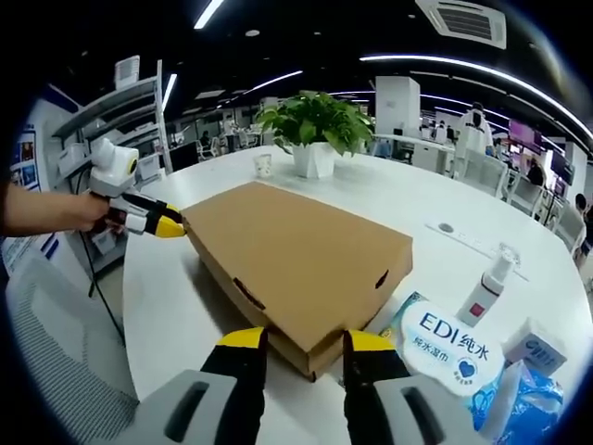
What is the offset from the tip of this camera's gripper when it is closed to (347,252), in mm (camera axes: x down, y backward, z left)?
(-45, -26, -23)

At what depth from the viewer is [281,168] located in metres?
0.803

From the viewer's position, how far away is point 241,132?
190.59 inches

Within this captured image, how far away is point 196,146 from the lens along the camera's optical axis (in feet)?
7.035

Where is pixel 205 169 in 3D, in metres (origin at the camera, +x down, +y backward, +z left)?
(-0.419, -1.009, 0.599)

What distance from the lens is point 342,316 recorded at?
4.28 inches

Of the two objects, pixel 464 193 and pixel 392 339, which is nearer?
pixel 392 339

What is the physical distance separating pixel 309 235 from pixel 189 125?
6.991 m

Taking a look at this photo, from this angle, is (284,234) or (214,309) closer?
(284,234)

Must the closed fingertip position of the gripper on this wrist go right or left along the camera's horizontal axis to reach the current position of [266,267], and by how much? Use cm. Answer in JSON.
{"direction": "left", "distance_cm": 4.1}

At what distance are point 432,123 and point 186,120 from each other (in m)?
7.625

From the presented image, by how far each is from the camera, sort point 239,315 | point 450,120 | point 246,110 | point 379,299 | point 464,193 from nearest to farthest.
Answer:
point 379,299
point 239,315
point 464,193
point 450,120
point 246,110

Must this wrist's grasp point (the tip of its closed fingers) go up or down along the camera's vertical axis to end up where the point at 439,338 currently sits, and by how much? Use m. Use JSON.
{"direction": "down", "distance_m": 0.022}

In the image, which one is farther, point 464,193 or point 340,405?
point 464,193

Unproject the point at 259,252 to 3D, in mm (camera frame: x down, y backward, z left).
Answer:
(11, -160, 38)

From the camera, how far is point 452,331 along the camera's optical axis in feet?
0.370

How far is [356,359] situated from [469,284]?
27.9 centimetres

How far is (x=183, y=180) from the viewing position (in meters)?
0.855

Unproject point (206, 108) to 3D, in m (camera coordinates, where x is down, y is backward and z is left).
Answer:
(-4.323, -4.756, 3.266)

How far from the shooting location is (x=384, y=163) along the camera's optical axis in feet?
2.882

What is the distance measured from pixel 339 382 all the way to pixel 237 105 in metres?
7.242

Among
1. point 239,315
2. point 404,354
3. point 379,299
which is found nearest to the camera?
point 404,354

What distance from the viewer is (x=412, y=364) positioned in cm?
10.0

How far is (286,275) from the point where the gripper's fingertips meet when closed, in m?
0.039

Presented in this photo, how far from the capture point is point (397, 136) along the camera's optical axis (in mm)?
3018

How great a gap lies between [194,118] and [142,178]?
16.652 feet

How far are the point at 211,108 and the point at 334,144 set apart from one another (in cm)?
674.9
